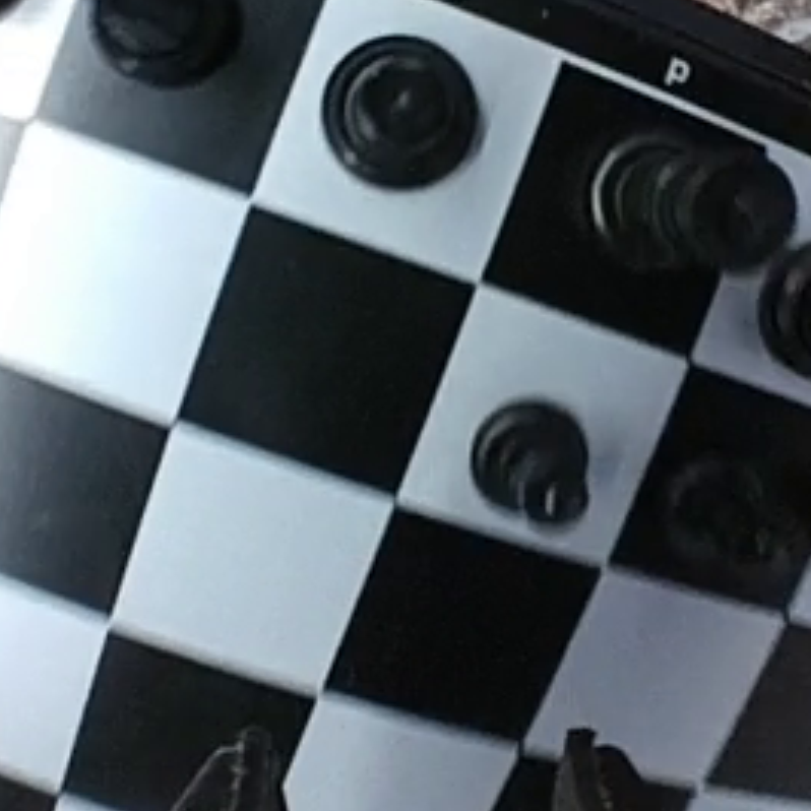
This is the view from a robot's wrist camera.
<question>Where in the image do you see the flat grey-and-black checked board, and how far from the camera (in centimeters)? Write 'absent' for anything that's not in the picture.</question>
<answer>(132, 275), 13.3 centimeters</answer>
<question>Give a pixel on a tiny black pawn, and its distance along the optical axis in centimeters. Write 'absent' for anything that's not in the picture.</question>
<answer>(532, 461), 13.6 centimeters</answer>
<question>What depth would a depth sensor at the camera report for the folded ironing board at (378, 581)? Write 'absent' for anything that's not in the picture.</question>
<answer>absent</answer>
